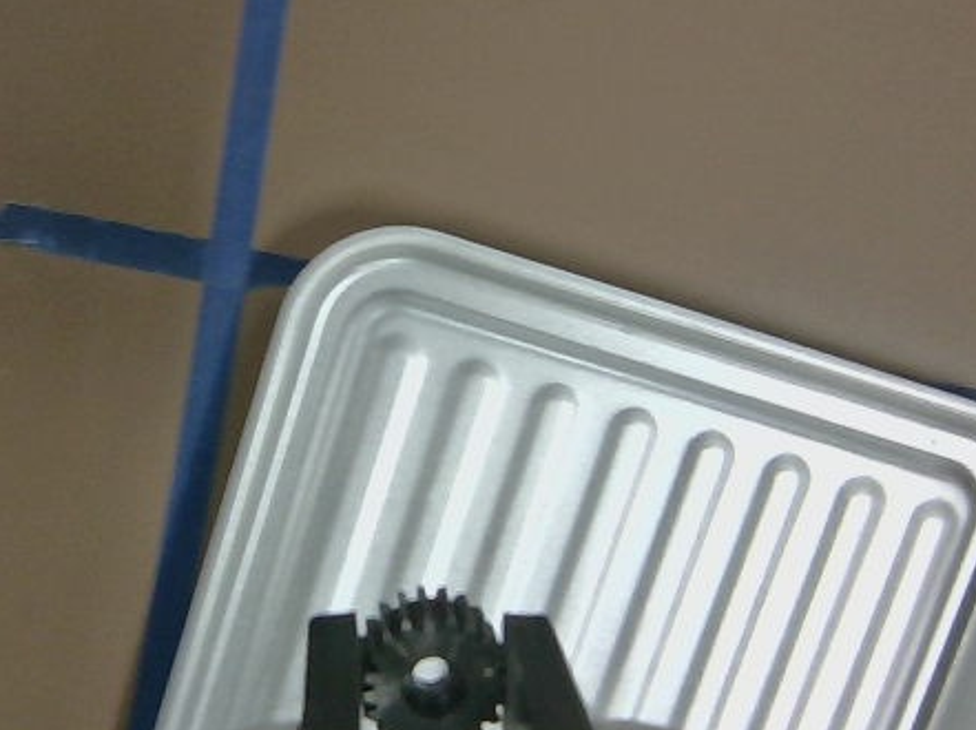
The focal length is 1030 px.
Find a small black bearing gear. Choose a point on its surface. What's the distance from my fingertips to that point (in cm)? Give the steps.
Where the fingertips would meet: pixel (429, 680), depth ≈ 16.0 cm
Small black bearing gear: pixel (434, 664), depth ≈ 14.4 cm
Ahead = object depth − fingertip depth = 14.4 − 16.0 = -1.6 cm
Right of the fingertips ≈ 0.0 cm
Down from the fingertips ≈ -0.8 cm
Distance = √(ahead² + right² + down²) = √((-1.6)² + 0.0² + (-0.8)²) = 1.8 cm
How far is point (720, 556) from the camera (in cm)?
25.2
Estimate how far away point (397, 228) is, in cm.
22.7
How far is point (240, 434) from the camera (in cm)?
24.4
